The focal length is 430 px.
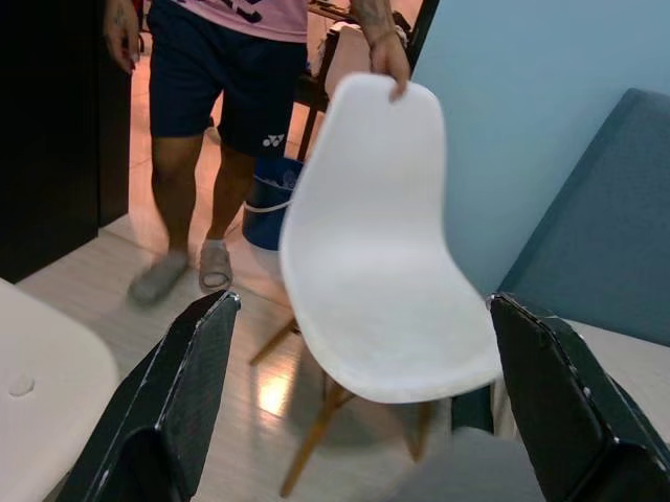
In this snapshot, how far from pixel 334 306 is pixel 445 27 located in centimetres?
60.2

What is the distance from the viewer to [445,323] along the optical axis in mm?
825

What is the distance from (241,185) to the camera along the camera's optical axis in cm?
115.5

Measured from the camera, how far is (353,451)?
96.8 cm

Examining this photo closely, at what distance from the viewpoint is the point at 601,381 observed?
75 mm

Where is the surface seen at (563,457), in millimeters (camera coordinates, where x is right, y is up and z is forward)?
(39, -37, 77)

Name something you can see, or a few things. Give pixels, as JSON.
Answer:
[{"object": "held chair", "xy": [378, 251]}]

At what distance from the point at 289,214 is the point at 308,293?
0.509ft

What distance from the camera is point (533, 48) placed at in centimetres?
85.4

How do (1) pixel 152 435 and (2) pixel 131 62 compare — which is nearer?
(1) pixel 152 435

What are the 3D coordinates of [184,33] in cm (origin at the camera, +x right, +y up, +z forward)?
(-32.0, 43.8, 86.2)

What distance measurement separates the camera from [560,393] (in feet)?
0.257

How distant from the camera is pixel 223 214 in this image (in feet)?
3.979

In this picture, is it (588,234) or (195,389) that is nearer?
(195,389)

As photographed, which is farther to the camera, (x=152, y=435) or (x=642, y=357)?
(x=642, y=357)

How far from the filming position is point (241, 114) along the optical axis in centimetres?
99.0

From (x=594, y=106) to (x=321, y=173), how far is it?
1.880 feet

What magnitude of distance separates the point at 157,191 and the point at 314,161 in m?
0.457
